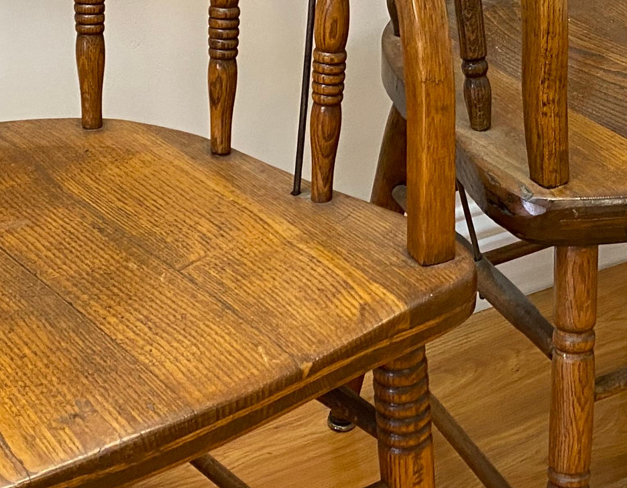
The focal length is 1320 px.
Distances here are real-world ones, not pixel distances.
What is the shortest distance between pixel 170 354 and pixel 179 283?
72 millimetres

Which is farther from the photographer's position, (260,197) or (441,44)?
(260,197)

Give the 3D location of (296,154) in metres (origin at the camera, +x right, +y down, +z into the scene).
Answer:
(-0.01, -0.07, 1.05)

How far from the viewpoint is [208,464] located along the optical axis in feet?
3.77

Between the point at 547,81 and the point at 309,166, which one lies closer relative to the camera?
the point at 547,81

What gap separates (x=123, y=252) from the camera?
0.85m

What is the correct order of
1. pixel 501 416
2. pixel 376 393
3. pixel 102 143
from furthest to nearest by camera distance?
pixel 501 416, pixel 102 143, pixel 376 393

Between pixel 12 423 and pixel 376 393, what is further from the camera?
pixel 376 393

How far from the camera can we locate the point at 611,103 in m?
0.99

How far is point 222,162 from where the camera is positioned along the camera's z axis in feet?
3.14

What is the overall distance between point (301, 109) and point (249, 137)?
451 millimetres

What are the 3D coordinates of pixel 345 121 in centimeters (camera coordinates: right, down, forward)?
(3, -13, 143)

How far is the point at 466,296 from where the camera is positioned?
2.62 ft

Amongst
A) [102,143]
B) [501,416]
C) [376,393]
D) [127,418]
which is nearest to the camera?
[127,418]

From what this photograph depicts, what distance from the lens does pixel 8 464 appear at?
685 mm

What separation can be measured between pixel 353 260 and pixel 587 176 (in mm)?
189

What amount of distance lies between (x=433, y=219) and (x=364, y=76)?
657 mm

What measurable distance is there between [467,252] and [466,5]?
7.5 inches

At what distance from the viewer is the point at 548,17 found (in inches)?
32.1

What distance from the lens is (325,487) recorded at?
1342 millimetres

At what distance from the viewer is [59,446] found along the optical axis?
2.27 ft

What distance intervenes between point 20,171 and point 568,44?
16.0 inches

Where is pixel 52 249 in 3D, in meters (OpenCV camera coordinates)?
(-0.16, 0.00, 0.86)
